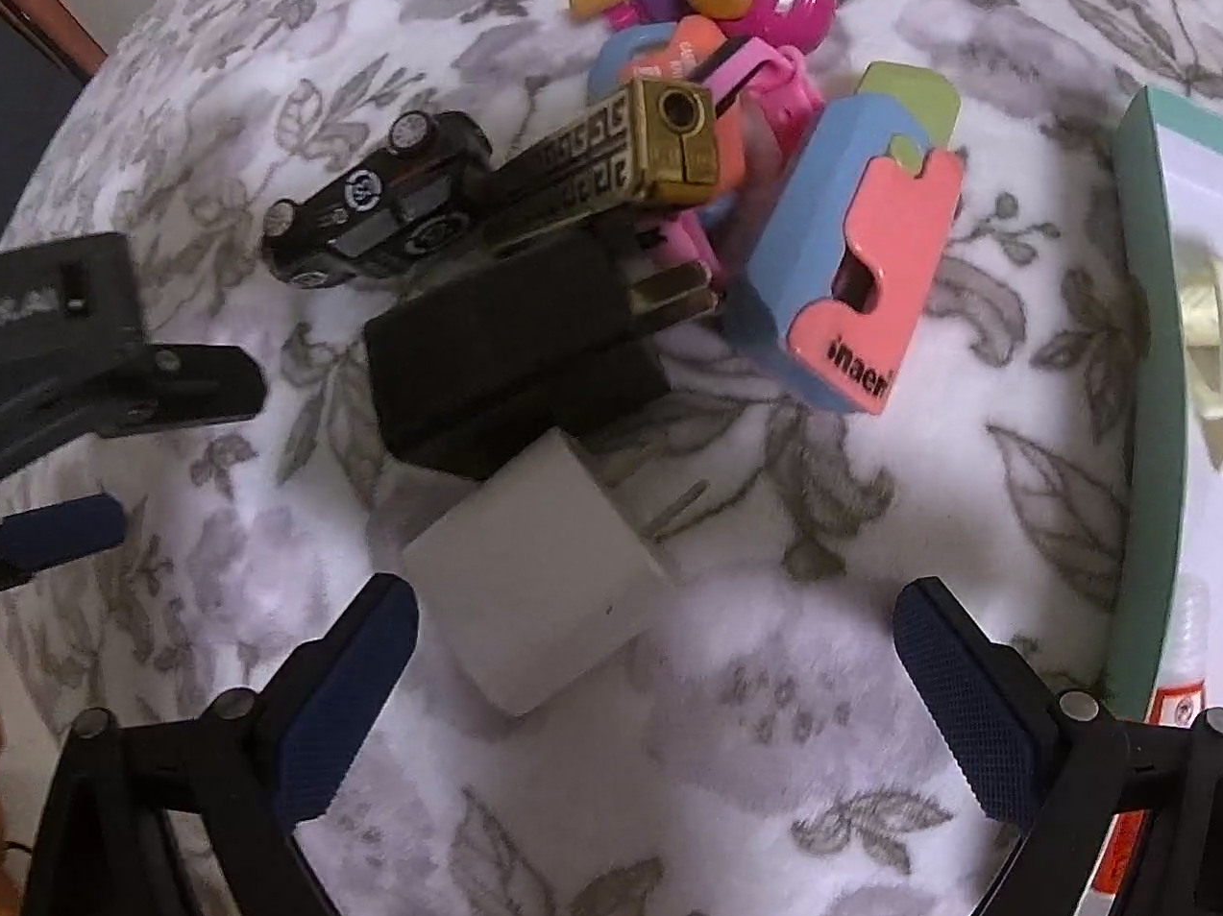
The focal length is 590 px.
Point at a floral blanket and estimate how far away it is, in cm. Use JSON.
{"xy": [793, 834], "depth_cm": 10.2}
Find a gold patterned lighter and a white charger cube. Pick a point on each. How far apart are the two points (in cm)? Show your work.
Gold patterned lighter: at (611, 154), depth ≈ 8.7 cm
White charger cube: at (543, 577), depth ≈ 10.1 cm
Offset in the image plane ≈ 7.2 cm
Depth offset = 10.1 − 8.7 = 1.4 cm
Distance = √(offset in the image plane² + depth offset²) = √(7.2² + 1.4²) = 7.3 cm
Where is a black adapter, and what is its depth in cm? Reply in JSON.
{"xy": [504, 356], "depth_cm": 10.0}
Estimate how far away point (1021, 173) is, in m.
0.132
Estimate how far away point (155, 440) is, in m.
0.164
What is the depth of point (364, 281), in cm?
16.0
